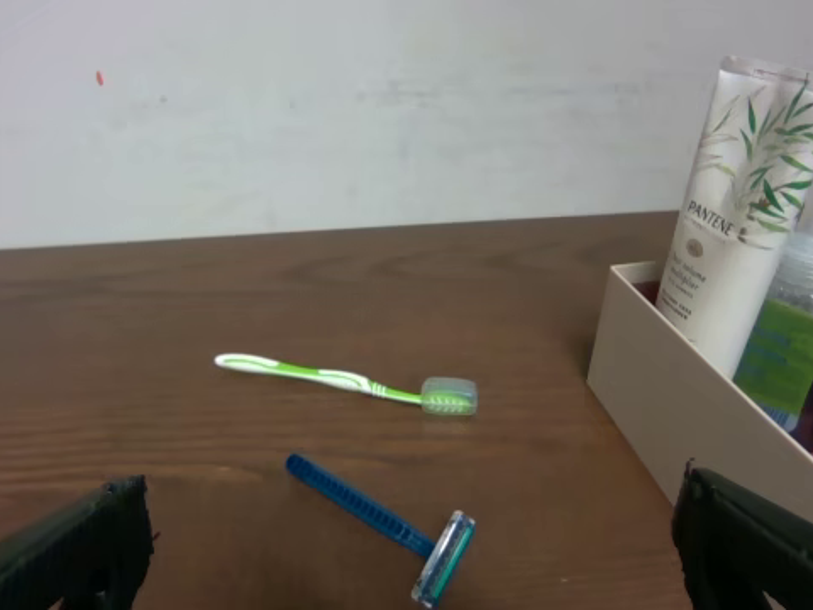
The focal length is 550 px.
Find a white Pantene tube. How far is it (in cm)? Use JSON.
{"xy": [737, 221], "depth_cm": 24.9}
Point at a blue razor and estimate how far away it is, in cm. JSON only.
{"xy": [371, 507], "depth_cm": 28.7}
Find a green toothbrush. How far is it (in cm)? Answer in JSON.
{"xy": [348, 382], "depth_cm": 37.4}
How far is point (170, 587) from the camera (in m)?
0.258
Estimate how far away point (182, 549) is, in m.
0.275
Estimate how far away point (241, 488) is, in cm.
30.7
